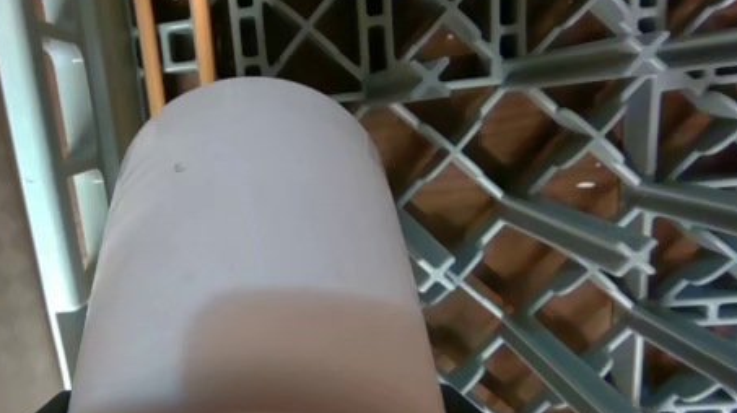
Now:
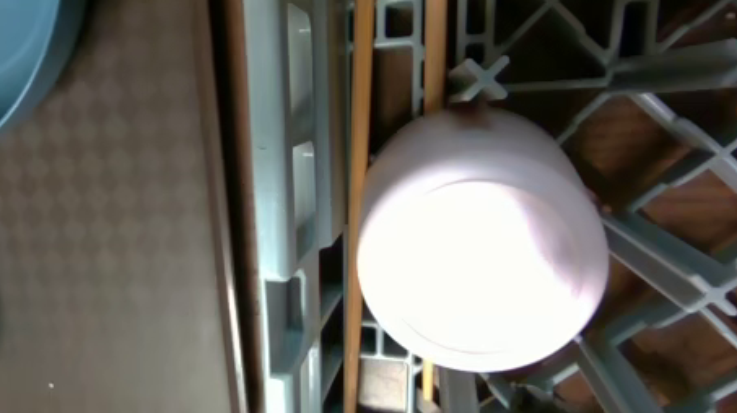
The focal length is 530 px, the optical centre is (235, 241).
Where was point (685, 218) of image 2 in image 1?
[445, 207]
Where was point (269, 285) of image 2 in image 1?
[60, 315]
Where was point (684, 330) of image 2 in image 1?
[458, 302]
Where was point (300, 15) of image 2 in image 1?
[67, 47]
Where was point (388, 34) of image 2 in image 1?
[174, 59]
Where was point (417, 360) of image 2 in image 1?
hidden
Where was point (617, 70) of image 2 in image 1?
[368, 85]
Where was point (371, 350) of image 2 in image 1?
hidden
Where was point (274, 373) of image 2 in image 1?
hidden
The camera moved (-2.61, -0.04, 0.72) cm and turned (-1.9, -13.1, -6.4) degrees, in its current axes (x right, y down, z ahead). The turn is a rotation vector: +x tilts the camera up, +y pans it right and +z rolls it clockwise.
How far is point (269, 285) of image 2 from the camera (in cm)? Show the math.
In image 1: (60, 315)
Lens distortion: small
Corrected for the turn = (60, 315) rotated by (1.9, 13.1, 6.4) degrees = (181, 282)
Disparity in x = 181 - 269 = -88 px
Pixels from centre = 181 - 235 = -54 px
Depth = (focal length * move right - pixels from centre * move ahead) / disparity = (530 * (-2.61) - (-54) * 0.72) / (-88) = (-1383.3 - (-38.88)) / (-88) = -1344.42 / (-88) = 15.3 cm
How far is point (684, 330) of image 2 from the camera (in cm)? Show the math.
In image 1: (458, 302)
Lens distortion: small
Corrected for the turn = (458, 302) rotated by (1.9, 13.1, 6.4) degrees = (608, 326)
Disparity in x = 608 - 684 = -76 px
Pixels from centre = 608 - 235 = 373 px
Depth = (focal length * move right - pixels from centre * move ahead) / disparity = (530 * (-2.61) - 373 * 0.72) / (-76) = (-1383.3 - 268.56) / (-76) = -1651.86 / (-76) = 21.7 cm
